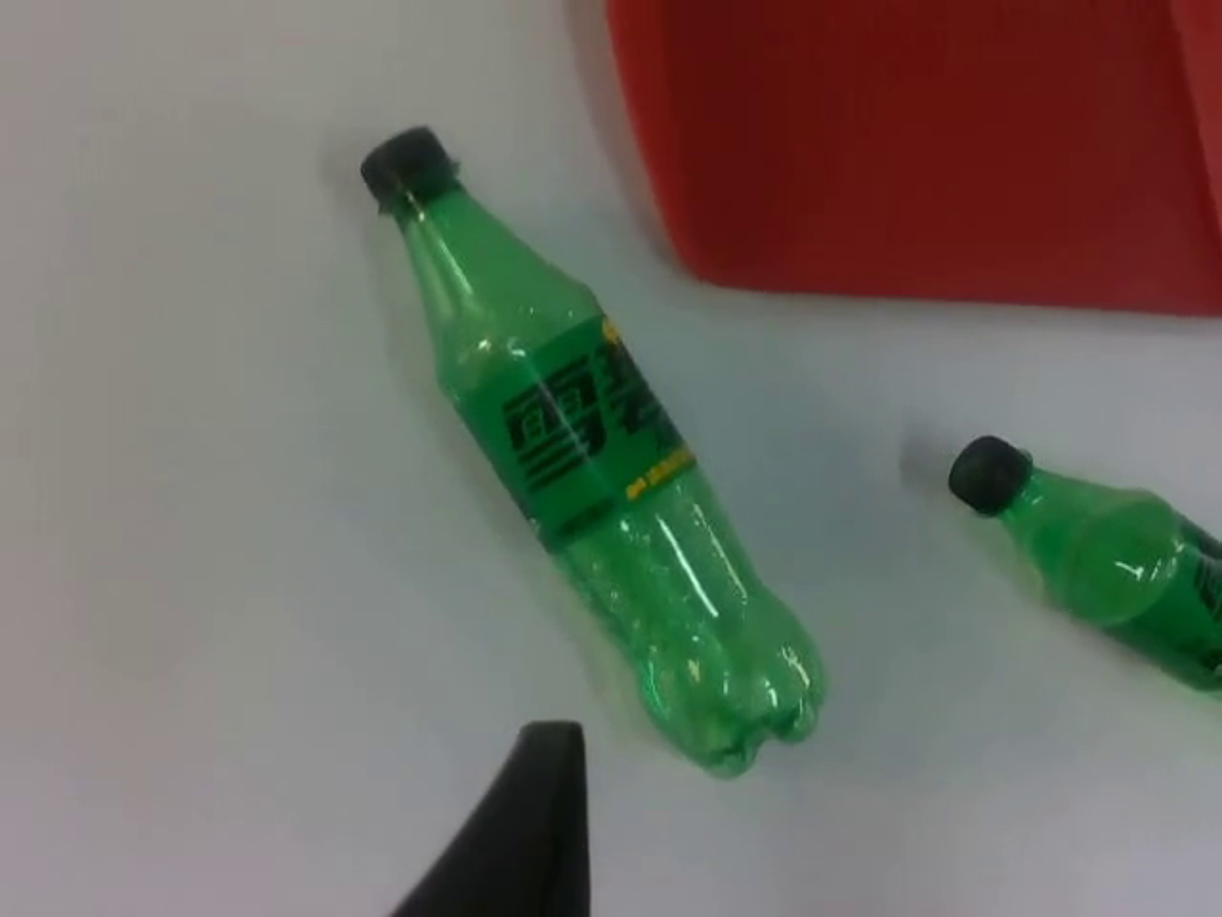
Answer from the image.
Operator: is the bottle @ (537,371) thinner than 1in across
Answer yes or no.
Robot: no
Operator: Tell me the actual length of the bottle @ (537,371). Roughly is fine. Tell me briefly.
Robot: Roughly 9in.
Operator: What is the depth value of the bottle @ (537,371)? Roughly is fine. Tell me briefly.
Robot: That's 15in.
